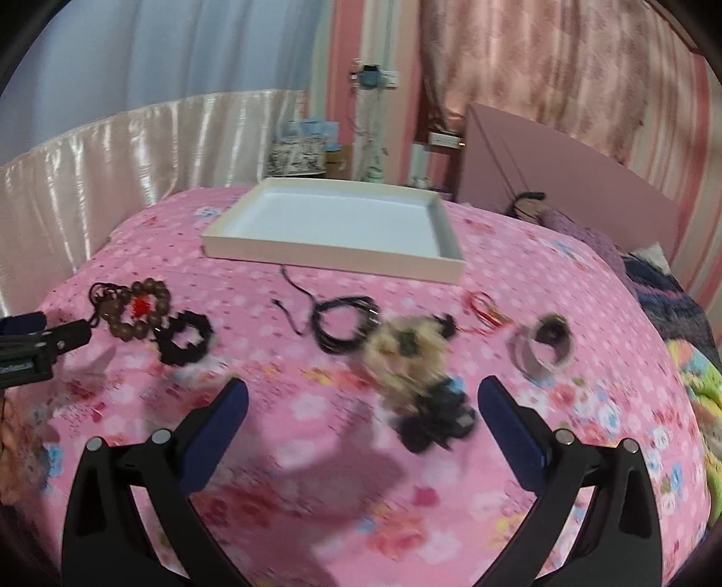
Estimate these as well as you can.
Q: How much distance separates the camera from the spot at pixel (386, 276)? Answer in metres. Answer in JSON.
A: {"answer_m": 0.332}
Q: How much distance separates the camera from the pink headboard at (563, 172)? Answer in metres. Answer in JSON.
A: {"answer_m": 1.069}
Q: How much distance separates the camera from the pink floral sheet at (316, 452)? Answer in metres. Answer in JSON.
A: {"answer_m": 0.168}
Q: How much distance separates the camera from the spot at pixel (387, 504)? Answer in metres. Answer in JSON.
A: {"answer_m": 0.143}
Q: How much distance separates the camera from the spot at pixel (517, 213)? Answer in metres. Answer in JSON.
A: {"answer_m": 1.144}
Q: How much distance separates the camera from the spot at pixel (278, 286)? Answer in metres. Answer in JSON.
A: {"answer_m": 0.304}
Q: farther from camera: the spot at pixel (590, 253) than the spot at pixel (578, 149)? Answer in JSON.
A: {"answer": false}
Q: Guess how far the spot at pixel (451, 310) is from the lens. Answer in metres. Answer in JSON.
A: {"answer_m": 0.293}
